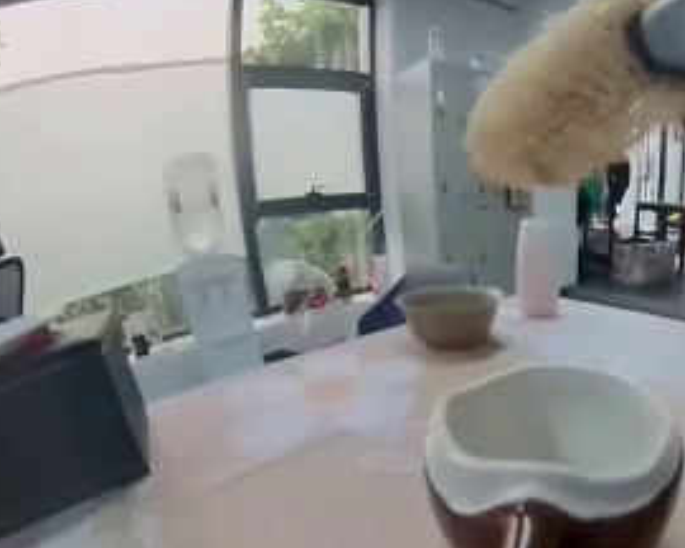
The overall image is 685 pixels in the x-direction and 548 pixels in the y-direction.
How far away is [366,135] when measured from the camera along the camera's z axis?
2787mm

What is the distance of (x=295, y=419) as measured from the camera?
0.960 feet

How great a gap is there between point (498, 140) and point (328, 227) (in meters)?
2.689

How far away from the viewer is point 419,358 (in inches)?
14.58

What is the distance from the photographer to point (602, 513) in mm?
77

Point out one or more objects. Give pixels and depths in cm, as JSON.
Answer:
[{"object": "brush", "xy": [567, 79], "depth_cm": 10.6}, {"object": "cup", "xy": [554, 450], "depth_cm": 12.8}]

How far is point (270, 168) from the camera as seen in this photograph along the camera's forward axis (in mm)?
2625

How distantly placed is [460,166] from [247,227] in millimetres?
1334

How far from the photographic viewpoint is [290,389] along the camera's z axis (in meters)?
0.354

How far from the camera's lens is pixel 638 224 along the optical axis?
9.953 feet

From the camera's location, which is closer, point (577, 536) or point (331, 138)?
point (577, 536)

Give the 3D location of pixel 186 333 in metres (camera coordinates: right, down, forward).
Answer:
(-0.960, 0.326, 2.487)

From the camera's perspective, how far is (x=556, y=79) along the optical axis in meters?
0.107

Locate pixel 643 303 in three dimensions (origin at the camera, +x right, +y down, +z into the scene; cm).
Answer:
(208.0, 10.9, 215.7)

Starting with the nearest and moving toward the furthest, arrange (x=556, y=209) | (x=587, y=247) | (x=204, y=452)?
(x=204, y=452) → (x=556, y=209) → (x=587, y=247)

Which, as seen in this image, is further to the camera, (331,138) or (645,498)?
(331,138)

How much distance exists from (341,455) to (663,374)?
10.57 inches

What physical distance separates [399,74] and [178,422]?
2572 mm
